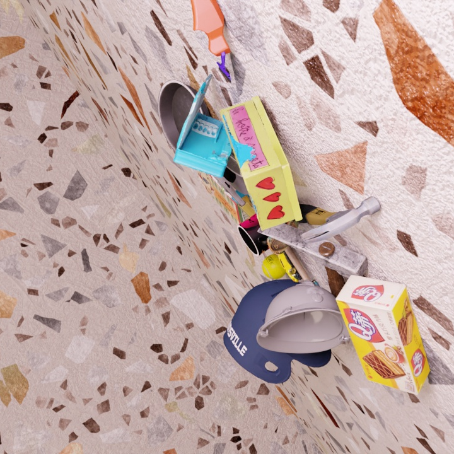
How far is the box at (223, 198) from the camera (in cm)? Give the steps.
Edge pixels: (200, 174), (253, 215)
Actual size ~ 17.6 cm
Size in the image = sqrt((253 - 200)**2 + (215 - 174)**2) = 67 px
Focal length ~ 580 px
Distance from the camera = focal length * actual size / size in the image = 580 * 17.6 / 67 = 152.4 cm
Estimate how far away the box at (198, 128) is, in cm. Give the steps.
Edge pixels: (211, 74), (179, 164)
Actual size ~ 17.9 cm
Size in the image = sqrt((211 - 179)**2 + (164 - 74)**2) = 96 px
Distance from the camera = focal length * actual size / size in the image = 580 * 17.9 / 96 = 108.1 cm
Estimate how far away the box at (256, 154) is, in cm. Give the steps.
Edge pixels: (240, 103), (285, 223)
Actual size ~ 21.5 cm
Size in the image = sqrt((285 - 240)**2 + (223 - 103)**2) = 128 px
Distance from the camera = focal length * actual size / size in the image = 580 * 21.5 / 128 = 97.4 cm
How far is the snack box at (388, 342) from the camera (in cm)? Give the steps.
Edge pixels: (366, 277), (401, 390)
Actual size ~ 21.1 cm
Size in the image = sqrt((401 - 366)**2 + (390 - 277)**2) = 118 px
Distance from the camera = focal length * actual size / size in the image = 580 * 21.1 / 118 = 103.7 cm
